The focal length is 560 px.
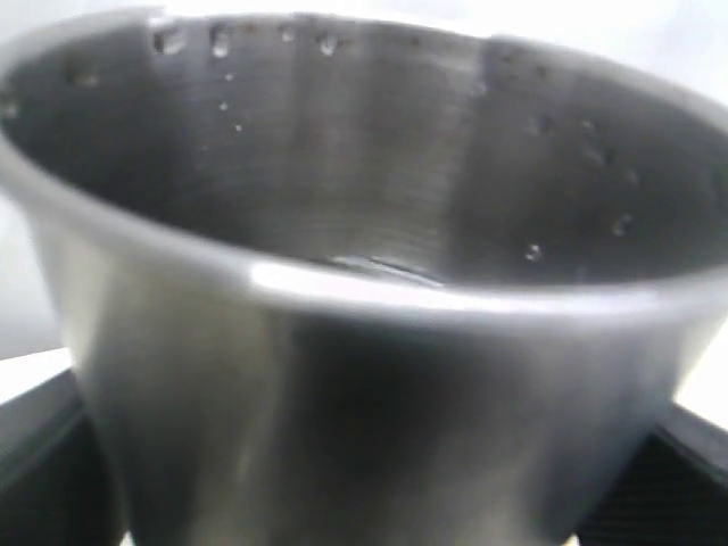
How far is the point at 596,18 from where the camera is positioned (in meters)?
0.272

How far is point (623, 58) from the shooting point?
11.51 inches

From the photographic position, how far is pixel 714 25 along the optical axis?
309mm

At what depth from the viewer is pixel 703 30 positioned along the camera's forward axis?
1.007 ft

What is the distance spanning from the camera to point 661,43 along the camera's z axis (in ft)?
0.980

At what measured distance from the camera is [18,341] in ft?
0.741

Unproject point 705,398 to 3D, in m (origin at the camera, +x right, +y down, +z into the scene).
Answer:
(0.151, 0.067, 0.248)

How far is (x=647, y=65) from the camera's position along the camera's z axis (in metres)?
0.303

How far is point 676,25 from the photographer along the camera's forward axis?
0.297 meters

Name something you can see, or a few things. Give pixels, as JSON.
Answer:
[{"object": "steel cup", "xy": [364, 377]}]

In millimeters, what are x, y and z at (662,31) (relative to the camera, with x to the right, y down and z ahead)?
(156, -112, 294)
